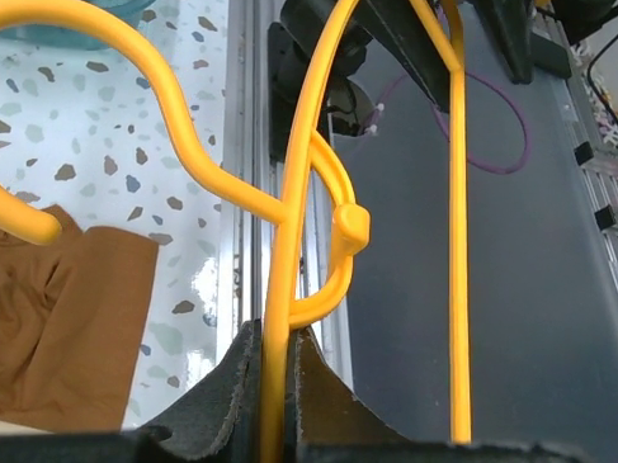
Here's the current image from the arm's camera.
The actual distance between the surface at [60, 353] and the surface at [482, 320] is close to 0.422 m.
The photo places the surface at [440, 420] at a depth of 0.474 m.
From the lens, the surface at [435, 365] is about 0.498 m away.
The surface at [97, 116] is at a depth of 0.475 m.
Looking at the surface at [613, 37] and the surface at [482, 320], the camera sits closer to the surface at [482, 320].
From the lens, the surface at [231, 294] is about 0.451 m away.
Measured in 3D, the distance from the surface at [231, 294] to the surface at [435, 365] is 0.220 m.
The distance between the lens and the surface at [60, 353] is 0.362 m.
